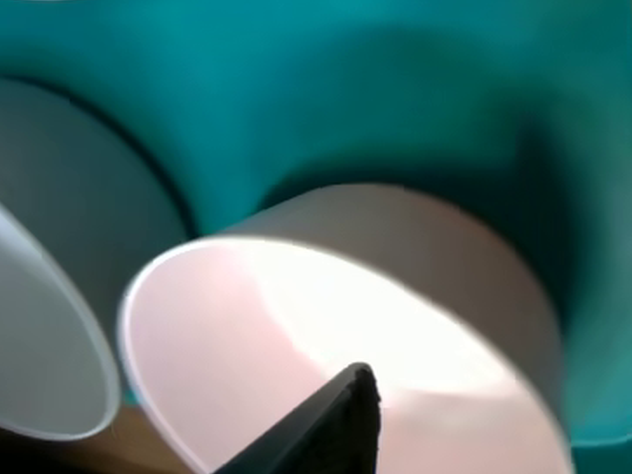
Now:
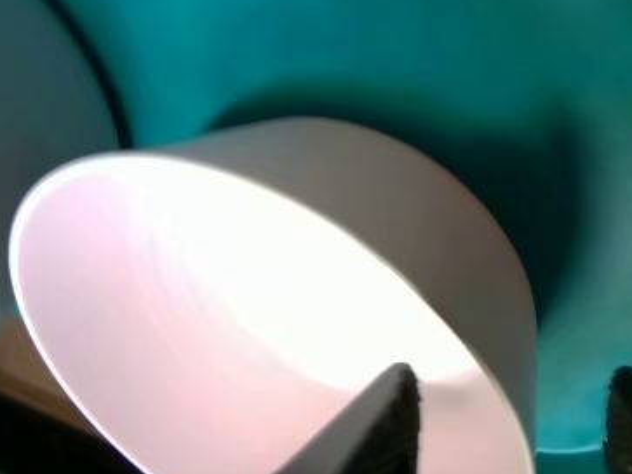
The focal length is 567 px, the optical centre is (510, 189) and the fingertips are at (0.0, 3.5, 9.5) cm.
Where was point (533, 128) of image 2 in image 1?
[518, 154]
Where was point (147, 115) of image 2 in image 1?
[207, 206]
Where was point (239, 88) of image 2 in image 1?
[278, 170]
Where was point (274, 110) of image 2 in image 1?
[309, 183]
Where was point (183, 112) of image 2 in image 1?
[236, 197]
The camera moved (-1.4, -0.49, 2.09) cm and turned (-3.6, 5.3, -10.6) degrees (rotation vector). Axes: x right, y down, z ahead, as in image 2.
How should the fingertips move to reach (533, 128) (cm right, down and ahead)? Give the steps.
Same point in image 1: (518, 154)
Lens distortion: small
With the camera's turn undone = (518, 154) rotated by (3.6, -5.3, 10.6) degrees = (475, 115)
Disparity in x = 475 − 533 = -58 px
Pixels from centre = 475 − 510 = -35 px
Depth = (focal length × move right − pixels from centre × move ahead) / disparity = (567 × (-1.4) − (-35) × 2.09) / (-58) = (-793.8 − (-73.15)) / (-58) = -720.65 / (-58) = 12.4 cm
Right of the camera = (x − centre x) × depth / focal length = (533 − 510) × 12.4 / 567 = 0.5 cm
Down from the camera = (y − centre y) × depth / focal length = (128 − 189) × 12.4 / 567 = -1.3 cm
Offset = (right, down, depth) − fingertips = (0.5, -1.3, 12.4) − (0.0, 3.5, 9.5) = (0.5, -4.8, 2.9) cm
Between the fingers? no
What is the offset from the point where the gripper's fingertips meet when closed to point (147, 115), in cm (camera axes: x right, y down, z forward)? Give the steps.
Same point in image 1: (207, 206)
Lens distortion: small
With the camera's turn undone = (207, 206) rotated by (3.6, -5.3, 10.6) degrees = (141, 106)
Disparity in y = 106 − 115 = -9 px, too small to triangulate
Depth by eye ≈ 15.5 cm
Right of the camera = (x − centre x) × depth / focal length = (147 − 510) × 15.5 / 567 = -9.9 cm
Down from the camera = (y − centre y) × depth / focal length = (115 − 189) × 15.5 / 567 = -2.0 cm
Offset = (right, down, depth) − fingertips = (-9.9, -2.0, 15.5) − (0.0, 3.5, 9.5) = (-9.9, -5.5, 6.0) cm
Between the fingers? no
